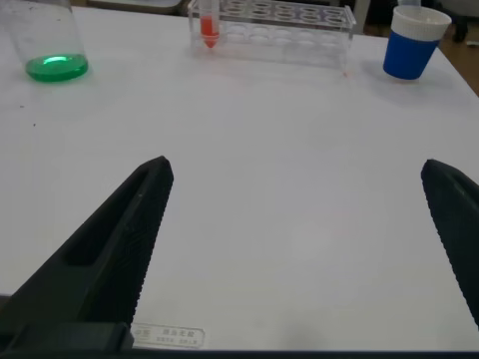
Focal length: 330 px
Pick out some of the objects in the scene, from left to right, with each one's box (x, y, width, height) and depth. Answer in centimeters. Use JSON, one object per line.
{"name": "glass beaker", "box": [1, 0, 88, 82], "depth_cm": 38.0}
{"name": "clear plastic tube rack", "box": [189, 0, 166, 71], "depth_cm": 50.1}
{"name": "test tube", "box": [200, 0, 20, 49], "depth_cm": 49.0}
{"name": "blue and white cup", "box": [383, 6, 68, 74], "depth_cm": 43.5}

